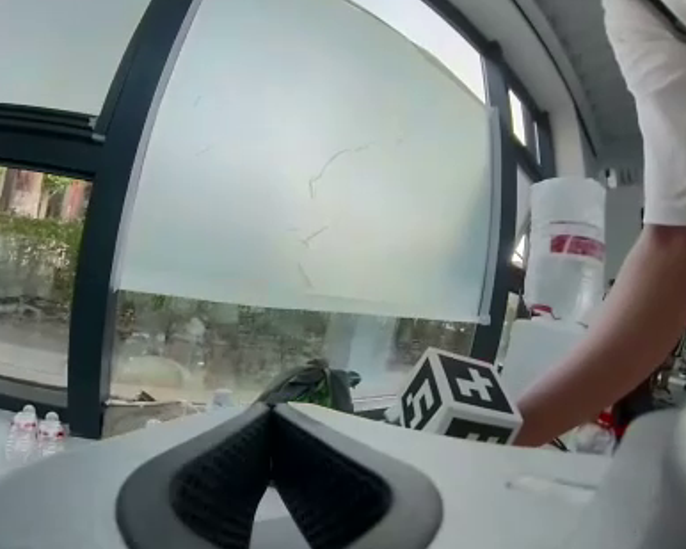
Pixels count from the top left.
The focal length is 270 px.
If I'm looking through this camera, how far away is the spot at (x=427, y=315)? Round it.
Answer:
118 centimeters.
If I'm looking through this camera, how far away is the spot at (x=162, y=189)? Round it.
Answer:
54 centimeters.
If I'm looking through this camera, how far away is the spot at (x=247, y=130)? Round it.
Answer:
66 centimeters.
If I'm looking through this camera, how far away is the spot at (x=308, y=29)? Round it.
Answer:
74 centimeters.
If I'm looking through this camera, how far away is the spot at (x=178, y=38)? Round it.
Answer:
45 centimeters.
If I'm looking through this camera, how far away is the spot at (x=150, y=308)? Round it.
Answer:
56 centimeters.
